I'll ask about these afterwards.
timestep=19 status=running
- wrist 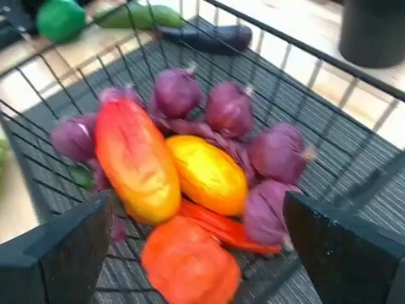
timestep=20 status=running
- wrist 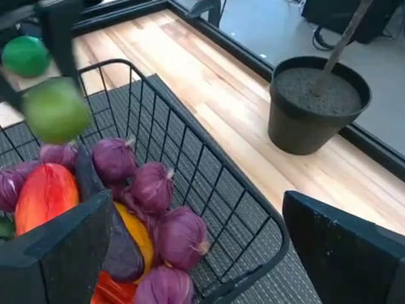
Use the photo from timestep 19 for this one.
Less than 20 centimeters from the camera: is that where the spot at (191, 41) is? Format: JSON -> {"answer": false}
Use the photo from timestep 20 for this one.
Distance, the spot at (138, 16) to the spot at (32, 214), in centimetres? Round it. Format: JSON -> {"answer_cm": 58}
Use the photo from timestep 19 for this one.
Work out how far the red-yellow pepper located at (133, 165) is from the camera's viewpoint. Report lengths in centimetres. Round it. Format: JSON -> {"answer_cm": 21}
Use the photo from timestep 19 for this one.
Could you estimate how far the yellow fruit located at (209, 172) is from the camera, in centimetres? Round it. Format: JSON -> {"answer_cm": 24}
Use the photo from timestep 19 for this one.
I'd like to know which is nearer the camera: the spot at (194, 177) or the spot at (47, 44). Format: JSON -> {"answer": "spot at (194, 177)"}
